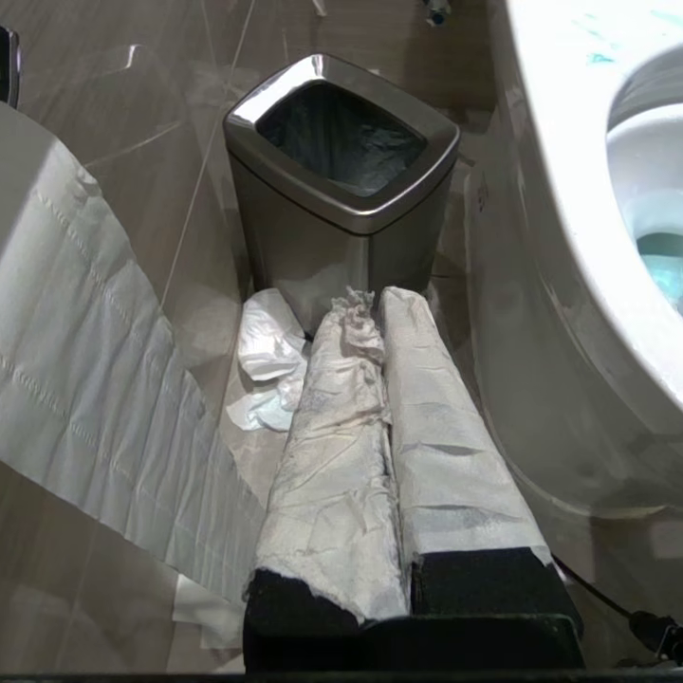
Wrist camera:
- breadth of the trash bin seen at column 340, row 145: 26 cm
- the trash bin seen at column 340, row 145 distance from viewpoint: 76 cm
